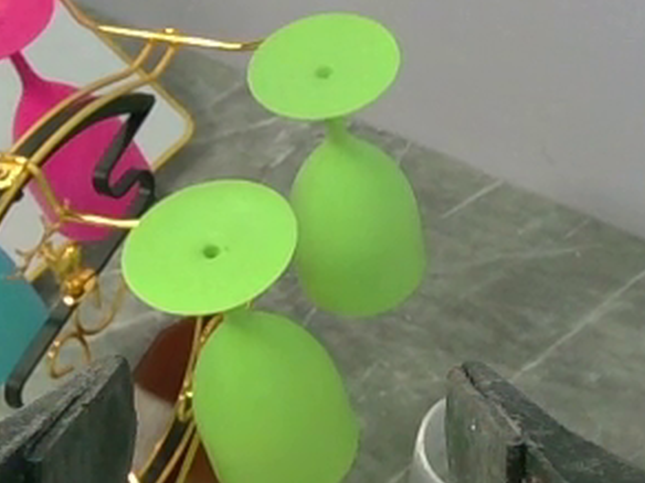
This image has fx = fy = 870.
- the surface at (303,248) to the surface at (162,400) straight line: 196mm.
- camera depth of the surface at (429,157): 766mm.
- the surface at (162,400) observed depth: 624mm.
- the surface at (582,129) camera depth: 650mm.
